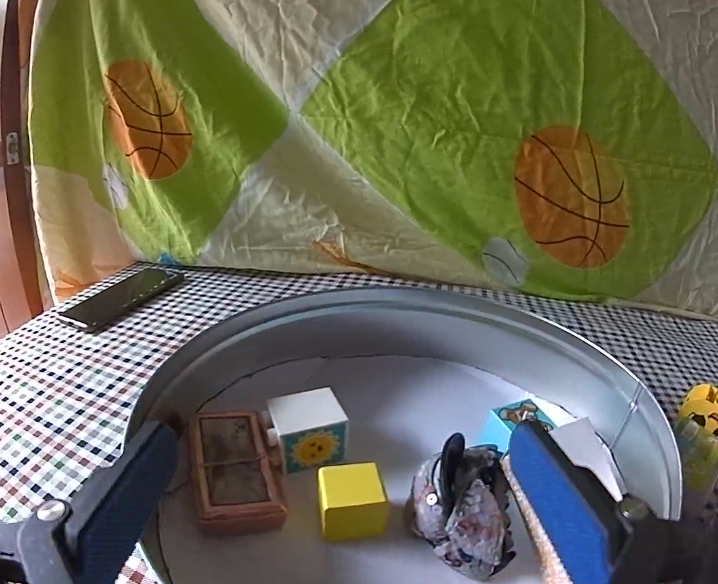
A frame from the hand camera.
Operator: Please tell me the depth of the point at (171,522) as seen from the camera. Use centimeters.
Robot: 15.4
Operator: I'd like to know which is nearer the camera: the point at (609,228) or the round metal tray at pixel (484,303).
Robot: round metal tray at pixel (484,303)
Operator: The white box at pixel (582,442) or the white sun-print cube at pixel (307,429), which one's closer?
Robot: white box
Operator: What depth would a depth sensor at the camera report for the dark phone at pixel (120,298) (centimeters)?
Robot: 40.1
